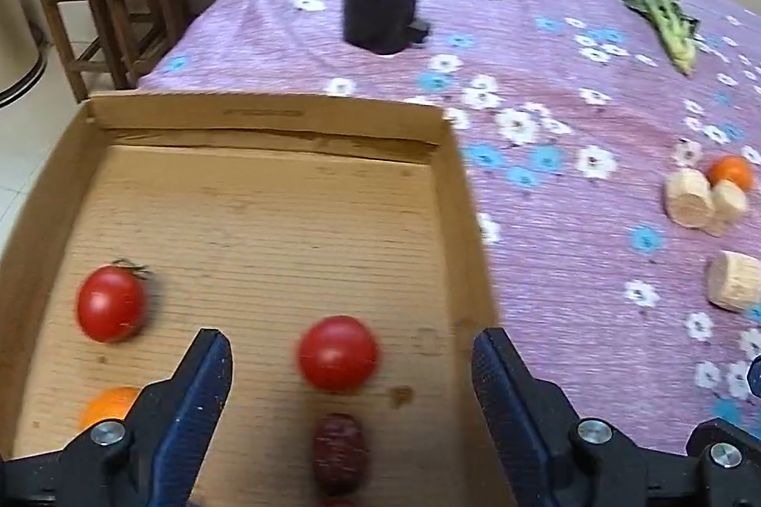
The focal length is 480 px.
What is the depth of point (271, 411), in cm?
17.8
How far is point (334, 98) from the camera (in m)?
0.241
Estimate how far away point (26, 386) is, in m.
0.167
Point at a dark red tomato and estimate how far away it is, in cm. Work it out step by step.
Location: (337, 354)
Edge pixels: (310, 382), (365, 327)
Size in the image = sqrt((365 - 310)^2 + (382 - 327)^2) = 78 px
True size: about 3.0 cm
Depth = focal length * true size / size in the image = 480 * 3.0 / 78 = 18.5 cm
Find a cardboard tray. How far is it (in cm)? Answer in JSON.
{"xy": [272, 213], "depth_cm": 23.9}
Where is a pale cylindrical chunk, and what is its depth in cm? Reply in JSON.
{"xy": [734, 277], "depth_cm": 20.1}
